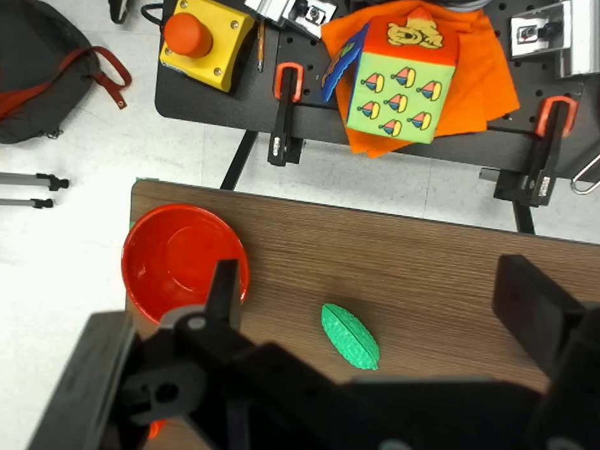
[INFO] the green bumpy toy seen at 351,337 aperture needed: 44 mm
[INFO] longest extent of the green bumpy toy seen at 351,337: 99 mm
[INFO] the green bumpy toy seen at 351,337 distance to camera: 547 mm
